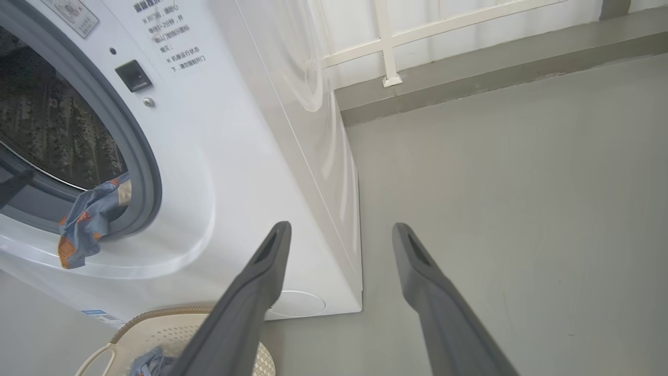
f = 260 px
Am I right that the point at [449, 124] is closer to the camera than the point at [369, 112], or not? (Y/N) Answer: Y
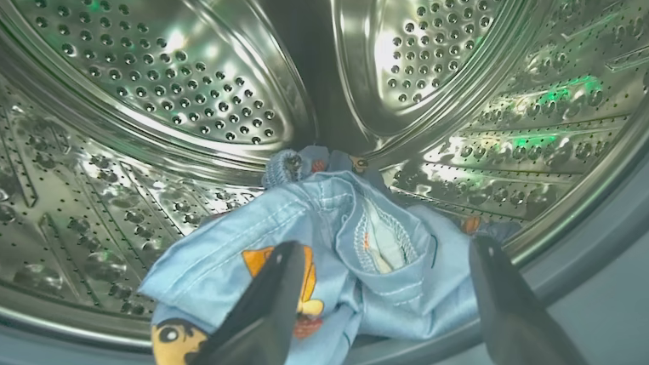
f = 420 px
Am I right that the point at [494, 31] is closer to the camera than the point at [612, 90], or not? (Y/N) Answer: N
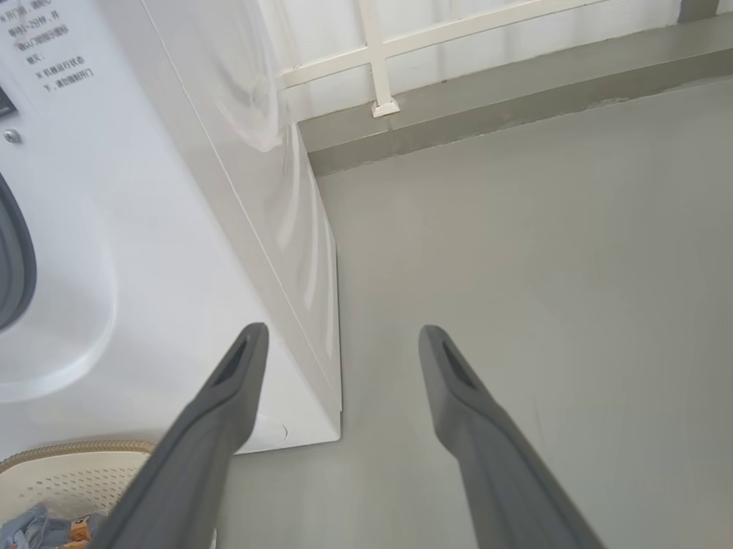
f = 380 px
Am I right that the point at [55, 74] is closer to the camera than the point at [242, 318], or not? (Y/N) Answer: Y
